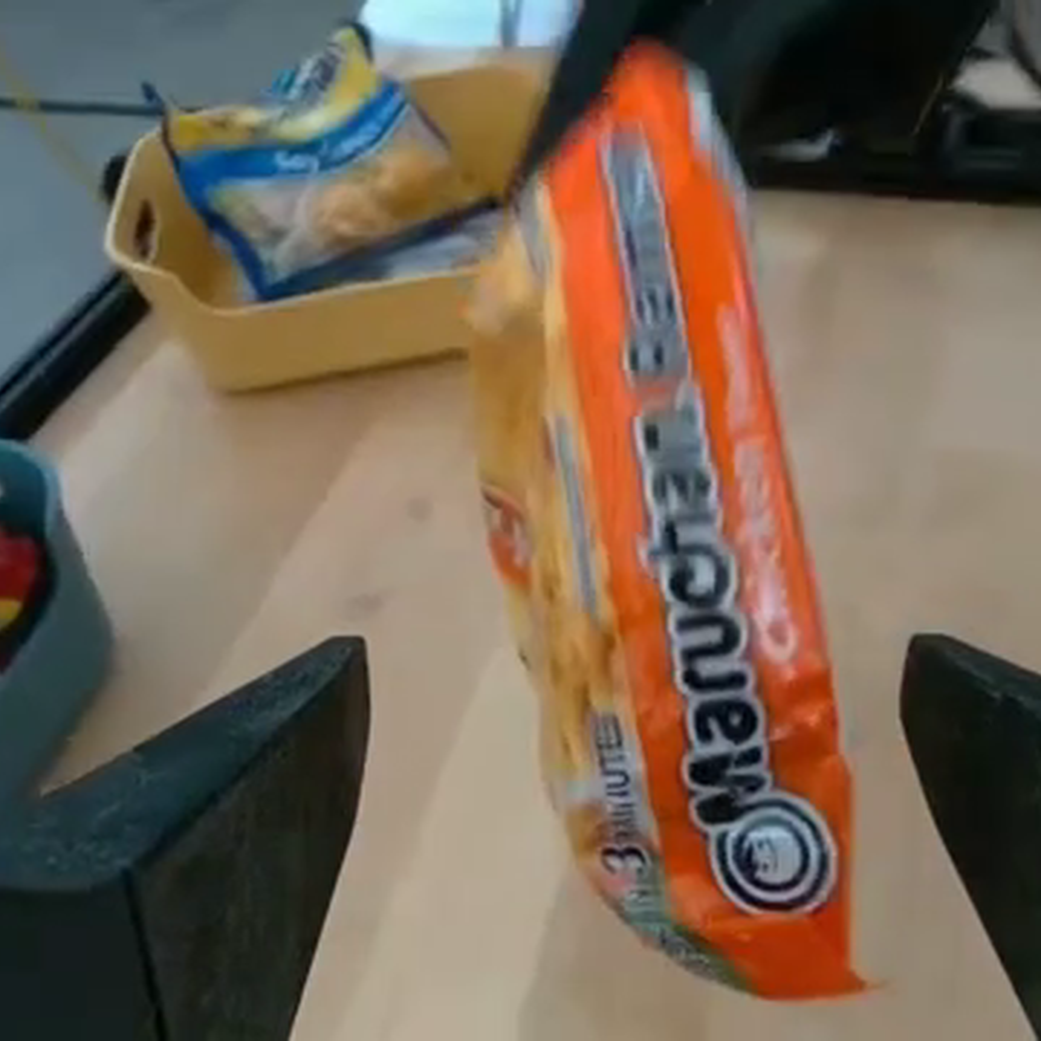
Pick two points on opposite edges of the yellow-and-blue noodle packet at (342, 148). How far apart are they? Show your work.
Real size ≈ 11.0 cm
Opposite edges: (204, 218), (419, 110)
Size in the image = √((419 − 204)² + (218 − 110)²) = 241 px
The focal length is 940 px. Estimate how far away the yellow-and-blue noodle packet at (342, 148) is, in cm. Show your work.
Distance from the camera = focal length × real size / size in the image = 940 × 11.0 / 241 = 42.9 cm
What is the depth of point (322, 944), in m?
0.265
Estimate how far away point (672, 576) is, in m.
0.089
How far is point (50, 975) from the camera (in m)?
0.051
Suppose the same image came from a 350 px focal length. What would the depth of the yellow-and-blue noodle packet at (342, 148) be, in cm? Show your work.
Distance from the camera = focal length × real size / size in the image = 350 × 11.0 / 241 = 16.0 cm
